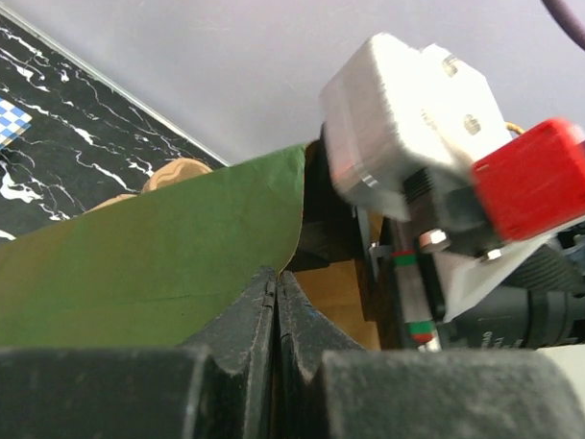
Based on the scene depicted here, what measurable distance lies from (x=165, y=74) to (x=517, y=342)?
61.2 centimetres

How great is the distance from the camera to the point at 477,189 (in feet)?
0.282

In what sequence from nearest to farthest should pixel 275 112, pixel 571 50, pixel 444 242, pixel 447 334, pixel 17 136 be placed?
pixel 444 242 → pixel 447 334 → pixel 17 136 → pixel 571 50 → pixel 275 112

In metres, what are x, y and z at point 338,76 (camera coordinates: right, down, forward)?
(0.012, -0.038, 0.112)

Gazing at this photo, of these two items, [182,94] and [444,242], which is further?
[182,94]

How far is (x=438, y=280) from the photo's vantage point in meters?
0.128

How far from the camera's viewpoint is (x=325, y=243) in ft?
0.680

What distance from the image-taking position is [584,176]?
0.235ft

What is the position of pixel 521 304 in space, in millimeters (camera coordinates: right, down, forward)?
(82, 31, 151)

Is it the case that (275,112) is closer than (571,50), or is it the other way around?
(571,50)

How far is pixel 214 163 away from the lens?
2.165 ft

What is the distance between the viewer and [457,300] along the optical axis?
0.405ft

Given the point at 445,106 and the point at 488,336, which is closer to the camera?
the point at 445,106

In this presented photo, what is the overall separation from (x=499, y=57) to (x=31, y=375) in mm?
633

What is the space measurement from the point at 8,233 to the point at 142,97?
0.325 meters

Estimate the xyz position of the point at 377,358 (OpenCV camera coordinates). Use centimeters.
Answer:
(0.7, 1.1, 3.3)

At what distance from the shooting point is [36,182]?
448mm

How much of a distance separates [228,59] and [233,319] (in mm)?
575

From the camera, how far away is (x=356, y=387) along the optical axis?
0.031 meters

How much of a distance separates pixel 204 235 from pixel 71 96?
47.8cm

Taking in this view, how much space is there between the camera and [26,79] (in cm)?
51.5

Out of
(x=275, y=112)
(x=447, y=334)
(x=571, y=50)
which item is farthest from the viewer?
(x=275, y=112)

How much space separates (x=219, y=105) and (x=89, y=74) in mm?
190
